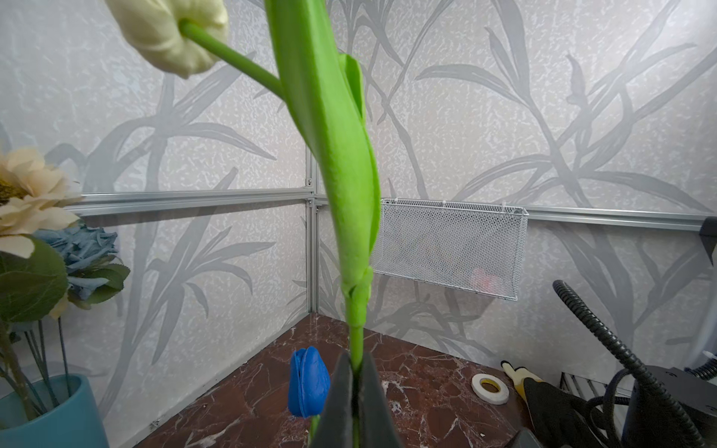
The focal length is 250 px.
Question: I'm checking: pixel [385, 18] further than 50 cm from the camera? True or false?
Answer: True

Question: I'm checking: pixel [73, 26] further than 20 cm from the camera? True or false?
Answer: True

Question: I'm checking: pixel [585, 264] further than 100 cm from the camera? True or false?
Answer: False

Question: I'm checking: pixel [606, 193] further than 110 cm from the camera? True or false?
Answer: False

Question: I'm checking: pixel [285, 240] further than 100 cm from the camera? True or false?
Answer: False

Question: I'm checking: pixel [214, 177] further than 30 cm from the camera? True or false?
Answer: True

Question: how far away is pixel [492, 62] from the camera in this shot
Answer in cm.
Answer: About 59.8 cm

